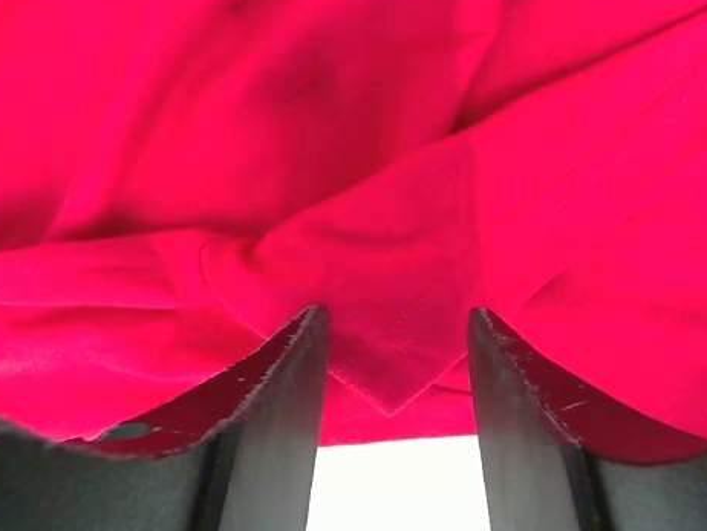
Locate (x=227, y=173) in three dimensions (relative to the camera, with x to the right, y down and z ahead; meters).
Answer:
(-0.035, -0.026, 0.171)

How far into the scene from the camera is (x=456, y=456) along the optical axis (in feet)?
0.67

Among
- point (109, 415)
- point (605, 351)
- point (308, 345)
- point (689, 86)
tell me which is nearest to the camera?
point (308, 345)

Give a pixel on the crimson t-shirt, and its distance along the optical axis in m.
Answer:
[364, 66], 0.153 m

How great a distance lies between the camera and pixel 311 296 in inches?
6.61

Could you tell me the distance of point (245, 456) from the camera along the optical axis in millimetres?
76

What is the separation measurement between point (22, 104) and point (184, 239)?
0.06 meters

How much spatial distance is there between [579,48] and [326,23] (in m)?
0.06

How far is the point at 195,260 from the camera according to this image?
0.18 m

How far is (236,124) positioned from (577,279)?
0.343 ft

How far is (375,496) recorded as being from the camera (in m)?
0.21

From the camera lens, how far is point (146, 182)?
0.17m

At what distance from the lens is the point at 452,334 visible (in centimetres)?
17.0

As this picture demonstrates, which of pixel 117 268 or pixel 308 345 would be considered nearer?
pixel 308 345

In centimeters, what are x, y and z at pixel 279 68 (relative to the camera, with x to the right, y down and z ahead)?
(-1.9, -5.1, 15.6)

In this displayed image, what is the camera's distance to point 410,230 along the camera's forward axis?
6.46 inches

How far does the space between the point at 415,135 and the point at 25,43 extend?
0.355 feet
